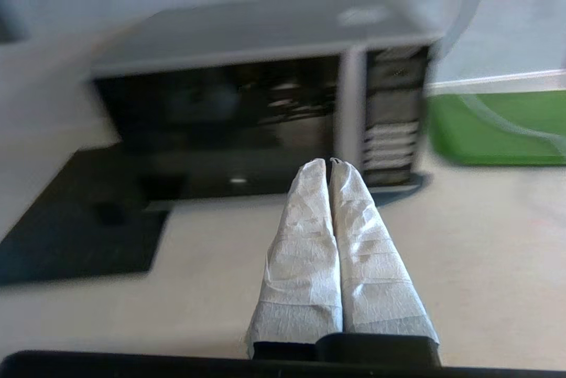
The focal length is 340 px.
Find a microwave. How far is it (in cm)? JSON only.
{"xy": [251, 87], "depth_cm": 47.5}
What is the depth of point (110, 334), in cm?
43.0
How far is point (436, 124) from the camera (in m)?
0.73
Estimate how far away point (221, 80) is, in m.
0.47
